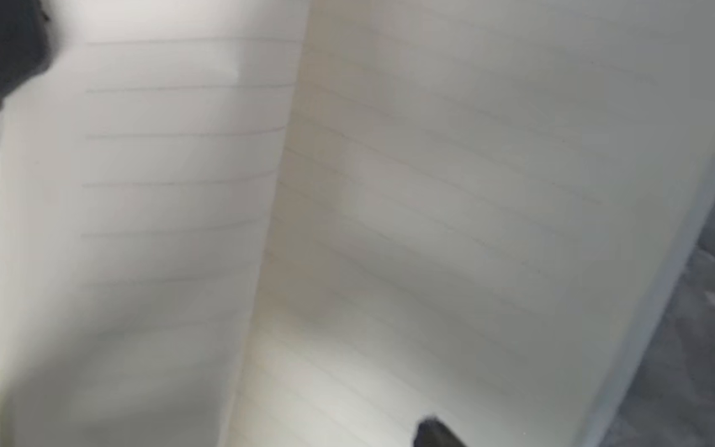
Q: Tell me the distance from the camera to point <690, 172>. In centimeters, please. Just the number.
A: 13.5
Q: Tell me the distance from the camera to point <541, 194>. In centimeters, please. Just the number.
A: 13.9
Q: Tell me the distance from the camera to point <398, 29>. In centimeters, please. Just the number.
A: 14.2
Q: Tell me the distance from the camera to point <375, 436>. In centimeters, please. Just the number.
A: 14.6
Q: Tell me the distance from the camera to point <380, 140>. In centimeters, please. Just the number.
A: 14.4
Q: Tell me the distance from the camera to point <339, 332>. In centimeters, please. Just the number.
A: 14.7
Q: Where along the depth axis is point <580, 283>, counting from the camera? In centimeters, please. Just the number.
A: 13.9
